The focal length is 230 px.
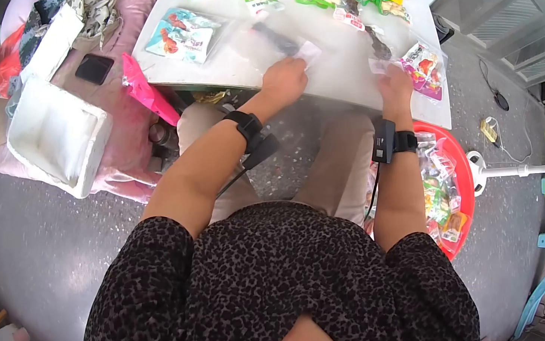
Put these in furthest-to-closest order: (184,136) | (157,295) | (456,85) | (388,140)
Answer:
(456,85) → (184,136) → (388,140) → (157,295)

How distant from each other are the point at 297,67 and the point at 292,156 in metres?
0.546

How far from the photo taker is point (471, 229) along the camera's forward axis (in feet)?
2.979

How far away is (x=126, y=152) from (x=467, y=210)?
1.306 m

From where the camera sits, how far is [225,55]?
41.4cm

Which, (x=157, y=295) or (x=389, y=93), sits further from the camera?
(x=389, y=93)

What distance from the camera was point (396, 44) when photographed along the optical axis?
1.418 ft

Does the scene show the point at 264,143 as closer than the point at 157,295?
No

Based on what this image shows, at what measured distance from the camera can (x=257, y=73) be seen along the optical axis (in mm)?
428

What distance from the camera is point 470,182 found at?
2.375 feet

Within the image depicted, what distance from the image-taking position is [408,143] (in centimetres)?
33.3

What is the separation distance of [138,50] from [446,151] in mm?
1133

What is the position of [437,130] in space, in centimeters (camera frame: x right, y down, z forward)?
(65.5, -16.2, 73.2)

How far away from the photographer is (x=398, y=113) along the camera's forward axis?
354 millimetres

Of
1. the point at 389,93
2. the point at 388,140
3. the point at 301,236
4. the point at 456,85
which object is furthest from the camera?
the point at 456,85

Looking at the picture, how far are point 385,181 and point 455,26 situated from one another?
51.00 inches

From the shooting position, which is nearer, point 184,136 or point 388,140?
point 388,140

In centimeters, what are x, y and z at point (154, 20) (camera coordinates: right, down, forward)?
(-29.3, -36.4, 41.3)

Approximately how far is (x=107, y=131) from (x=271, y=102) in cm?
39.1

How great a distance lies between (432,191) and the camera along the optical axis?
754 mm

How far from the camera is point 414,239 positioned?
0.240 m

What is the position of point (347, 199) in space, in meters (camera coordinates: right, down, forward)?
(0.155, 0.060, 0.450)

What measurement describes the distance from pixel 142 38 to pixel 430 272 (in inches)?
26.24
